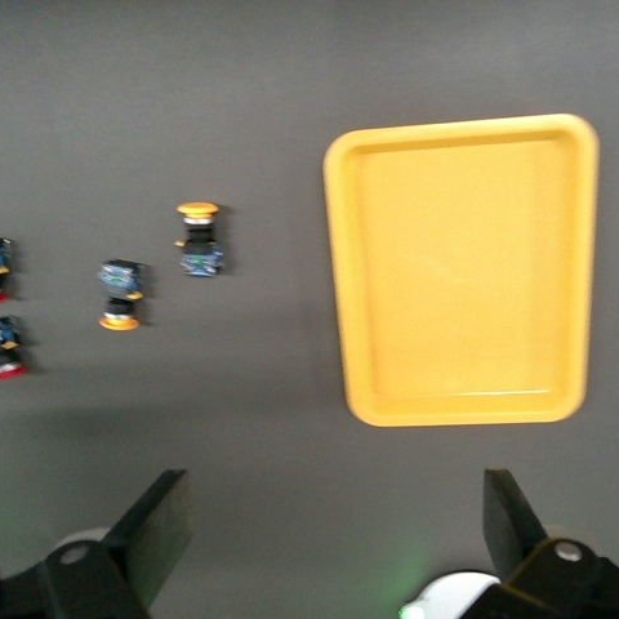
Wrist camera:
Estimate the yellow tray @ [462, 222]'s real width, not how big it looks in the image.
270 mm
